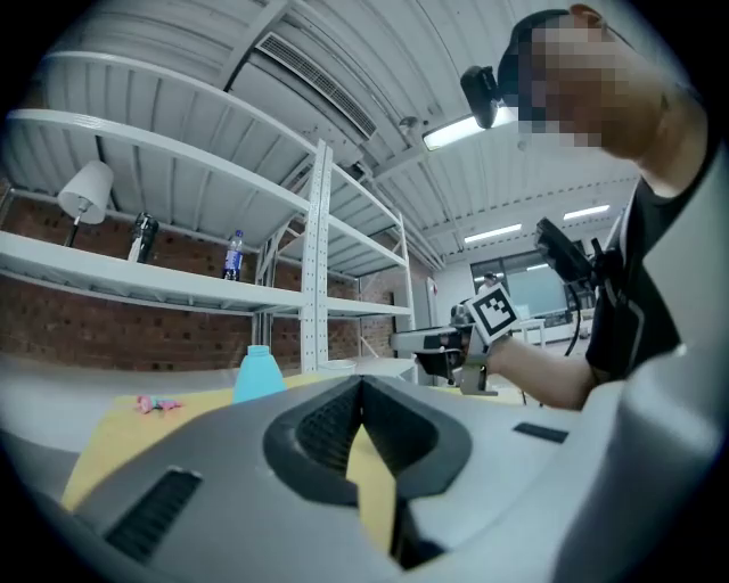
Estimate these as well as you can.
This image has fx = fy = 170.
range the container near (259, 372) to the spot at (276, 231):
0.89 metres
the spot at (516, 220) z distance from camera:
2.81 metres
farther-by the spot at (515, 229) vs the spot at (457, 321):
2.27 metres
